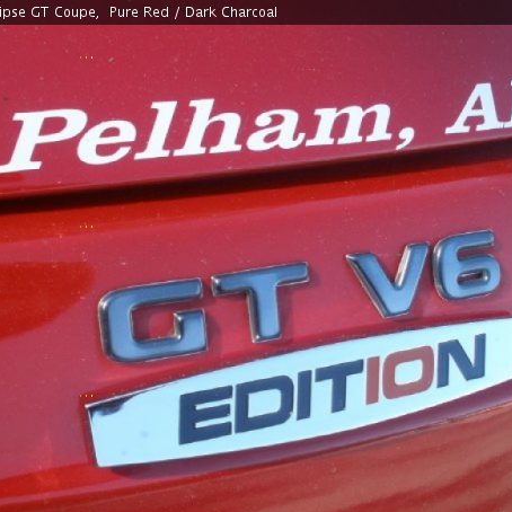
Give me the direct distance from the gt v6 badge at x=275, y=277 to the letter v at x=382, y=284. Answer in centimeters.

Just about 3.3 centimetres.

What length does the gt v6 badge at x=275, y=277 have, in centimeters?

It's about 11.2 centimetres long.

